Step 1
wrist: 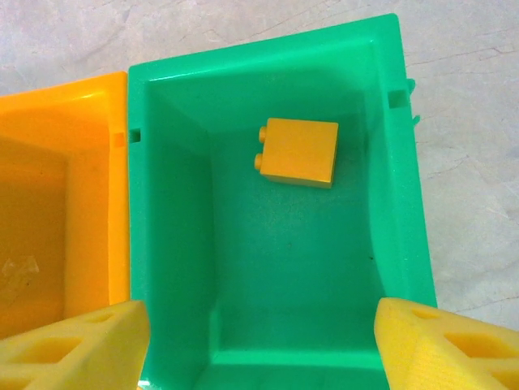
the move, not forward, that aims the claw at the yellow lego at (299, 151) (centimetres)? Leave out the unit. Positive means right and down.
[2.2, -1.8]
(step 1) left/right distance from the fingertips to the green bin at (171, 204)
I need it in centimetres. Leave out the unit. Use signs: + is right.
-4.5
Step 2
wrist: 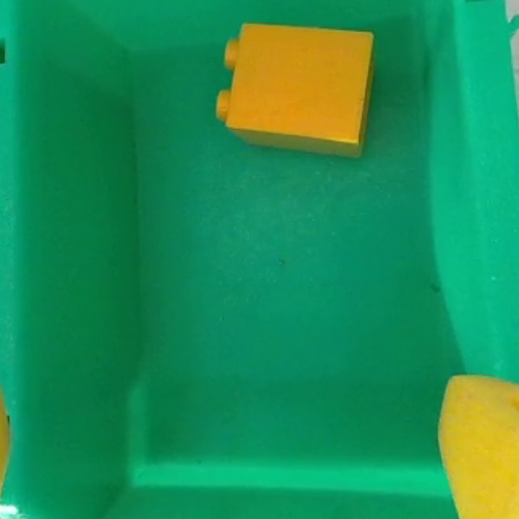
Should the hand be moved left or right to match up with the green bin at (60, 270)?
left
